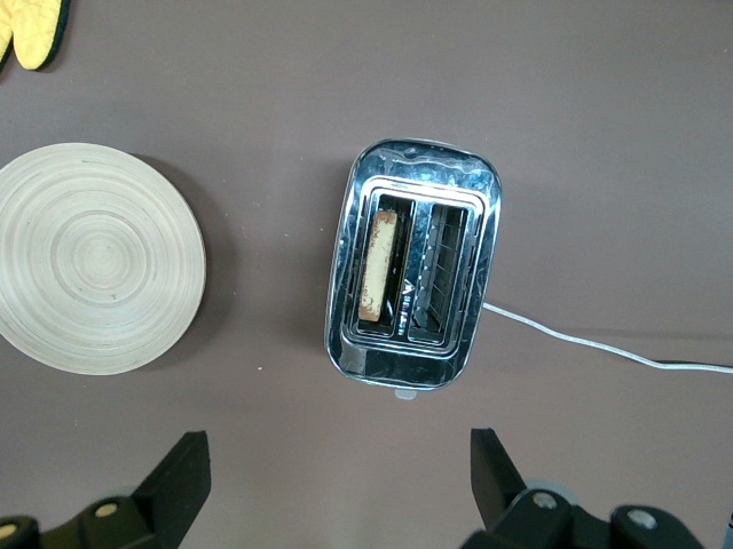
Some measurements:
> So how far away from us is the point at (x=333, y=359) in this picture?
453 millimeters
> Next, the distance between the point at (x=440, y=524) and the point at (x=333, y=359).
405 millimeters
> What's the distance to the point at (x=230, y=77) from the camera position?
574 millimeters
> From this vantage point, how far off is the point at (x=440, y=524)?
682 millimeters
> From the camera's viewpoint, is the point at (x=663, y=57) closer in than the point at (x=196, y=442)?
no
